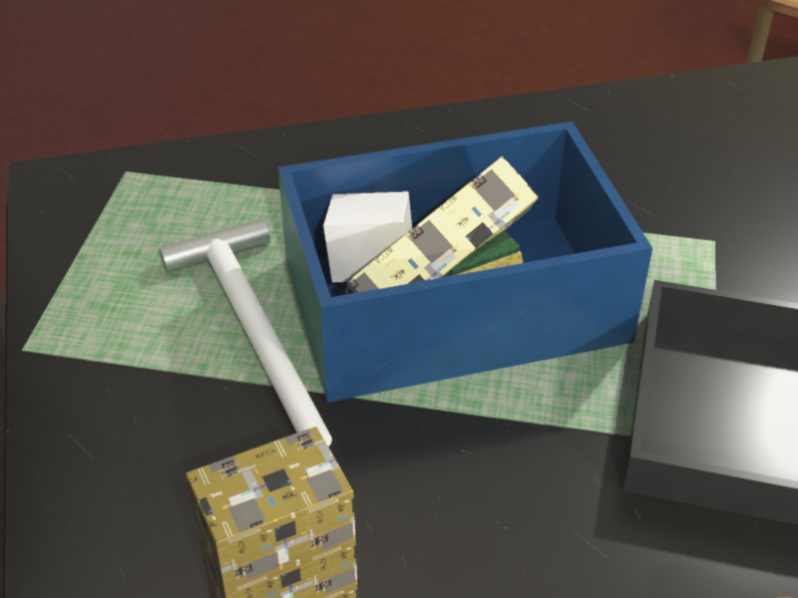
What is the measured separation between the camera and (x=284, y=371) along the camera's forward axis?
3.468 feet

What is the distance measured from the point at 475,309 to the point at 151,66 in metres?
2.014

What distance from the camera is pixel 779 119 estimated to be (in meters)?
1.389

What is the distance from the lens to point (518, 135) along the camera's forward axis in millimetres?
1159

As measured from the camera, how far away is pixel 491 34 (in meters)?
2.949

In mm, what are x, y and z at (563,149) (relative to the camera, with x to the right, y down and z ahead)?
(166, -152, 1184)

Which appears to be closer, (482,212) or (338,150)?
(482,212)

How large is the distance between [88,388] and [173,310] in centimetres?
12.0

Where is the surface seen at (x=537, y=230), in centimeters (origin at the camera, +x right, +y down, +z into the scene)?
(14.6, -7.2, 123.4)

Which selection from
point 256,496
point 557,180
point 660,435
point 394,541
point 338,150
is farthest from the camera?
point 338,150

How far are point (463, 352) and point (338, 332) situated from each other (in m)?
0.127

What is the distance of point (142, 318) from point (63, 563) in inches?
11.03

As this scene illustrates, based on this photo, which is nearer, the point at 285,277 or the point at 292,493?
the point at 292,493

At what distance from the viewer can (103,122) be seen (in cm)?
267.2

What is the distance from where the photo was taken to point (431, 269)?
3.462 feet

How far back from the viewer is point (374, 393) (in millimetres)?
1072

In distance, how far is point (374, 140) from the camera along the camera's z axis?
1358 mm
